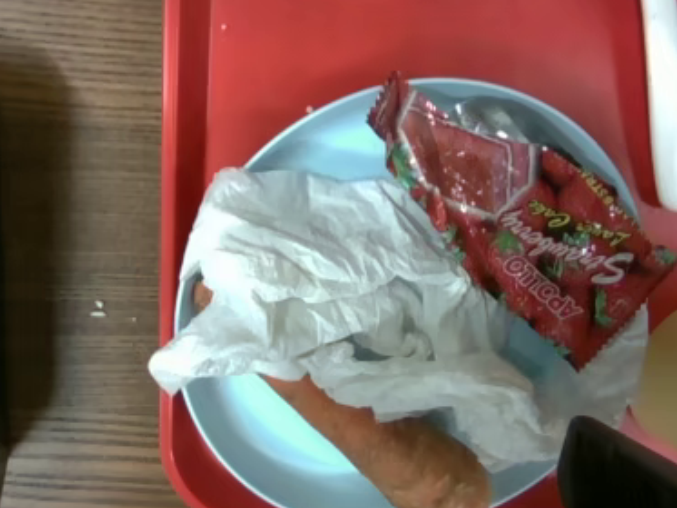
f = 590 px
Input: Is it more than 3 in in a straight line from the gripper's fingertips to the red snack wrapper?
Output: Yes
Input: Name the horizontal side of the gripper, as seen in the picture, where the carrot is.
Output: right
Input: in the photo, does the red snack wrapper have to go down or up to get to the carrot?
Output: down
